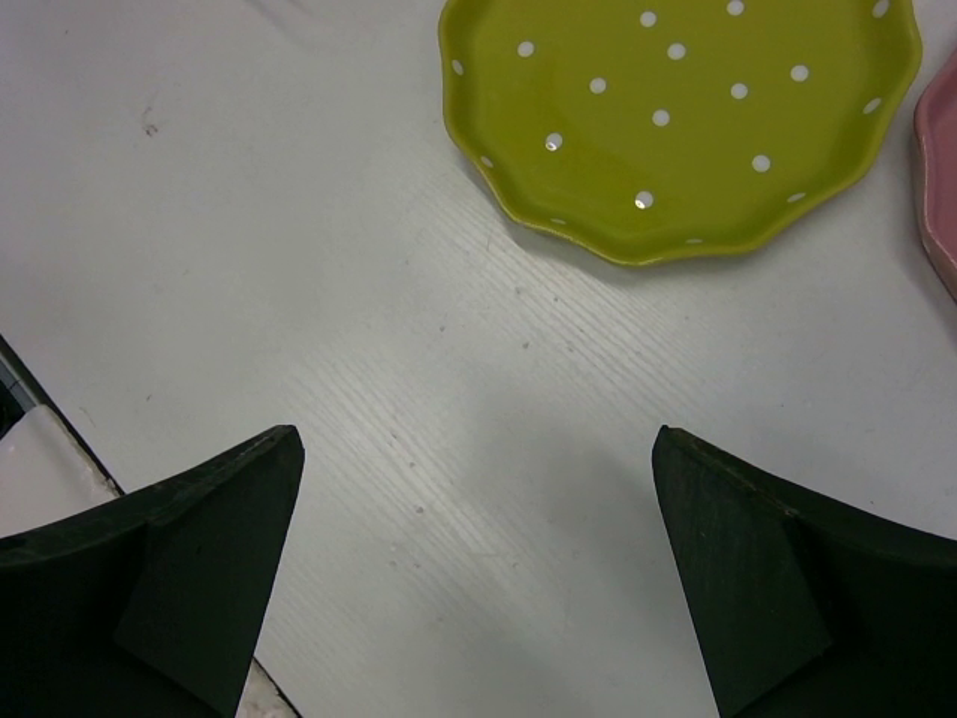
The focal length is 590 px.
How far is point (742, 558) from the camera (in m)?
0.10
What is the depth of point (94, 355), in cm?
30.2
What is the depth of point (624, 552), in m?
0.25
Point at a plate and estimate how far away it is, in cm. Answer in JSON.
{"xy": [646, 130], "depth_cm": 25.6}
